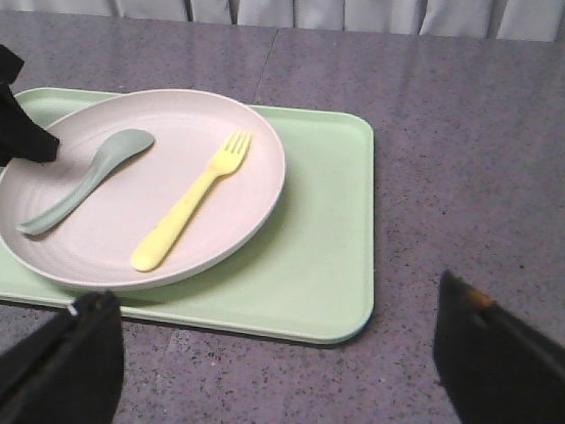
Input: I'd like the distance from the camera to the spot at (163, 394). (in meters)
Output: 0.299
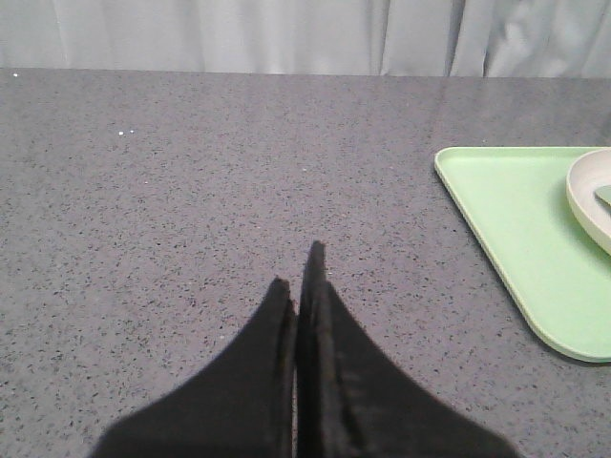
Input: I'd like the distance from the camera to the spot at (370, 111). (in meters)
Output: 0.615
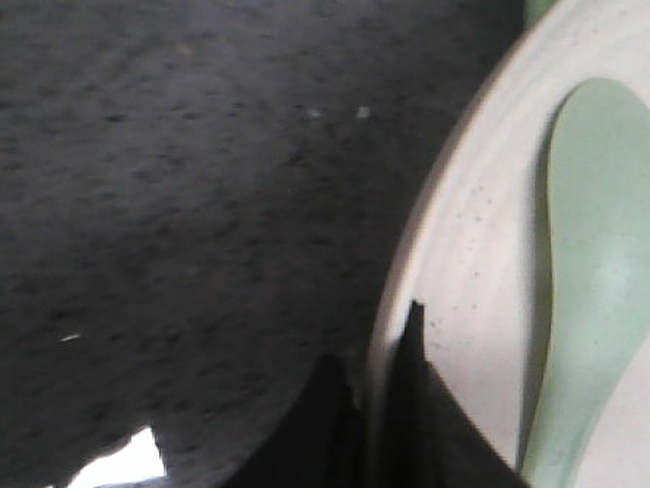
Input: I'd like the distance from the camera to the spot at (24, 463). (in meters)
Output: 0.171
